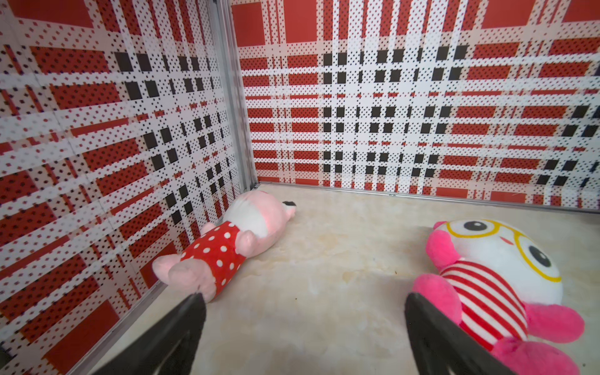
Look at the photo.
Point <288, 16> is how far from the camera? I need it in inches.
16.9 in
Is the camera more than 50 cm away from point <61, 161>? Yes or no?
no
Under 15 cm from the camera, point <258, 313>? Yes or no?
no
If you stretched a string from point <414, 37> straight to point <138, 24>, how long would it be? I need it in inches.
18.1 in
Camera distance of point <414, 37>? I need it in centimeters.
40.0 cm
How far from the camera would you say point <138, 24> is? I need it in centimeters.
29.8 cm
